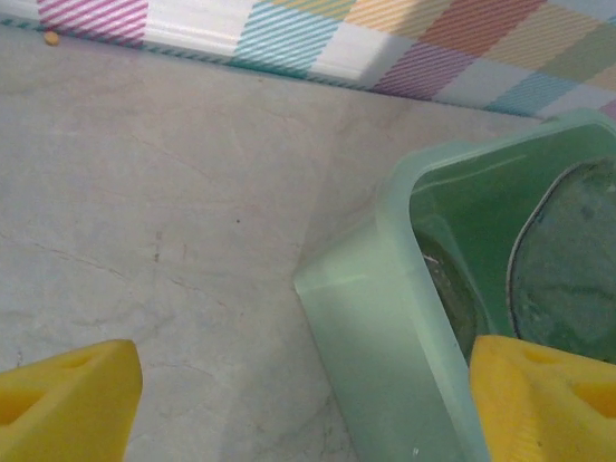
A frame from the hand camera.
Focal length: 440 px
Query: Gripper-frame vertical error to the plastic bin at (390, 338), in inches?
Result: Go 4.9 in down.
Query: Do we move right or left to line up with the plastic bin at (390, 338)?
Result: Right, judging by the image.
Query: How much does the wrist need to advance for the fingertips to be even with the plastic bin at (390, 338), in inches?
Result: The plastic bin at (390, 338) is 5.3 in ahead.
